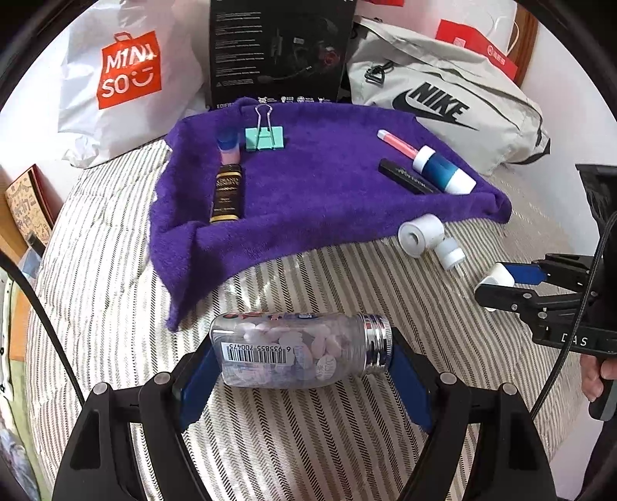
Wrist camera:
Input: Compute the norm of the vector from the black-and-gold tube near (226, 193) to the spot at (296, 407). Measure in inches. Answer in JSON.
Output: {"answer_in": 6.4}
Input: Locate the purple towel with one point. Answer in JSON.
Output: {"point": [316, 193]}
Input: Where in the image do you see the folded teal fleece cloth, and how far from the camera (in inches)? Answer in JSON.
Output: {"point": null, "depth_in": null}
